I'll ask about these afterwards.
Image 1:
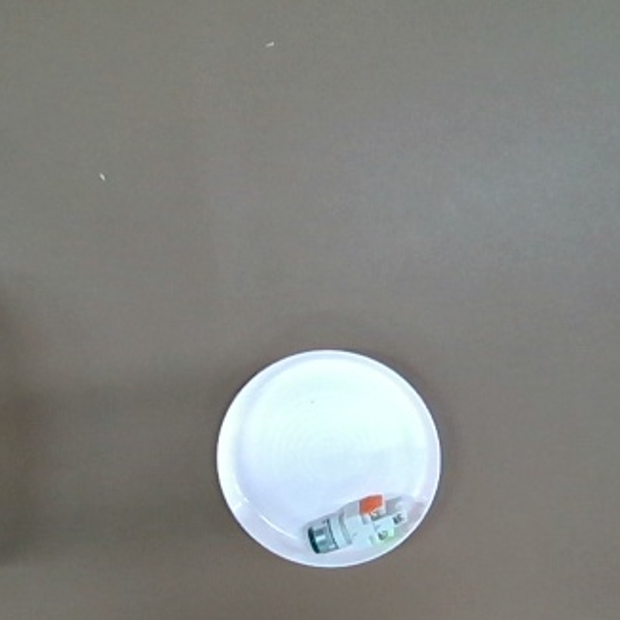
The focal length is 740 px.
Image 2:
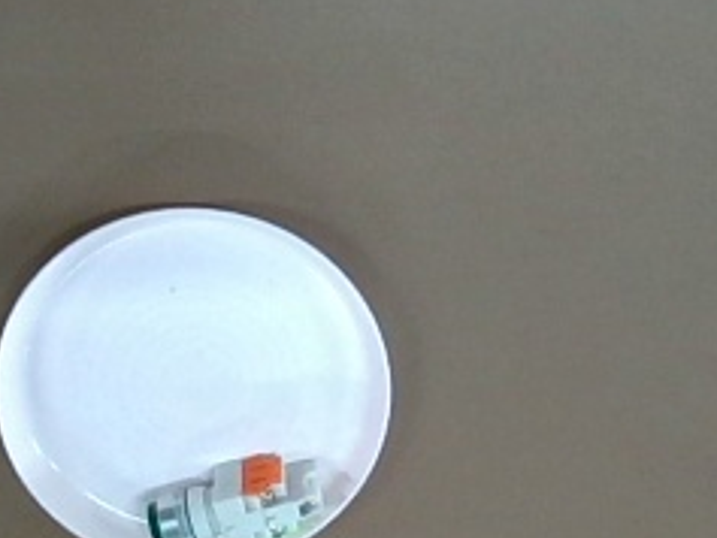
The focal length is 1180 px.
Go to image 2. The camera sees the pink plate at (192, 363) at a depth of 556 mm.
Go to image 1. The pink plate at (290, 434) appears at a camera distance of 619 mm.
